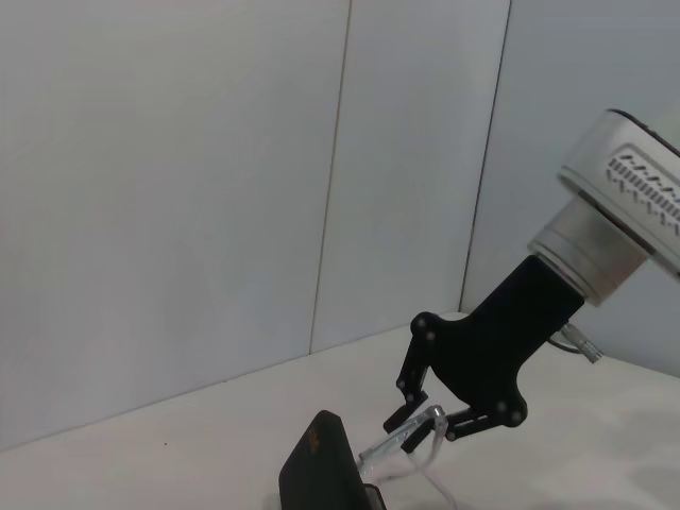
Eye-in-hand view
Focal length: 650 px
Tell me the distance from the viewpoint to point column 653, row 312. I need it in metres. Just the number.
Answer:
0.91
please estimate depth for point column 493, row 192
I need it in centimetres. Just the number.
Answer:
102
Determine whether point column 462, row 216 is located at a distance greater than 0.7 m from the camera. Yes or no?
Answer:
yes
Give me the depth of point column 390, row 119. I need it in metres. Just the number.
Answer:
0.80
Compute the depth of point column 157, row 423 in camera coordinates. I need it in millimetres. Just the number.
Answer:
597
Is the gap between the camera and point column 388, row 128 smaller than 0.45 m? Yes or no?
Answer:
no
